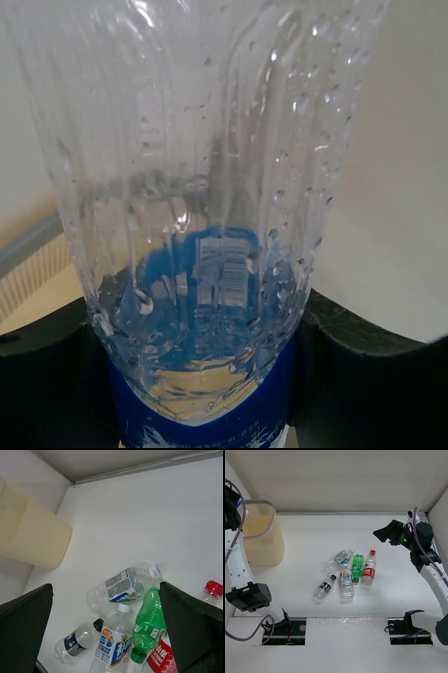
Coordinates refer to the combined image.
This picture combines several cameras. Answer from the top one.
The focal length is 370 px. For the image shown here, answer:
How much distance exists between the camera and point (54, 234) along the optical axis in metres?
0.277

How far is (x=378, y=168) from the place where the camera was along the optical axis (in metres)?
0.480

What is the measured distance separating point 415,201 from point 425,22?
0.208 metres

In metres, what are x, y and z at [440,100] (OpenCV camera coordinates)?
(0.235, -0.135, 0.396)

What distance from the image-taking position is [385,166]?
1.553 ft

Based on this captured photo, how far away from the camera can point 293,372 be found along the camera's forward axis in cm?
10.4

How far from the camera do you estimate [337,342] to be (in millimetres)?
68

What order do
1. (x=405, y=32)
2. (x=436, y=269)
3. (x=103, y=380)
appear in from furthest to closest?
(x=436, y=269) > (x=405, y=32) > (x=103, y=380)

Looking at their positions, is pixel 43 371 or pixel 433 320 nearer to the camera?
pixel 43 371

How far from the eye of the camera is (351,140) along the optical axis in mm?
486

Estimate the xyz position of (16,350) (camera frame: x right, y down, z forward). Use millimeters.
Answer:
(-36, 22, 62)

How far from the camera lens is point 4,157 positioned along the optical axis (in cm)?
20.6

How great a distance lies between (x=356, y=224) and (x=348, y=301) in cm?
17.0

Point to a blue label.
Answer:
[203,437]

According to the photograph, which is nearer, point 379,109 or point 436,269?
point 379,109

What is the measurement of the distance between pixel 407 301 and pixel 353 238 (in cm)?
13.0

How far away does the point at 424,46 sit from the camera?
379mm
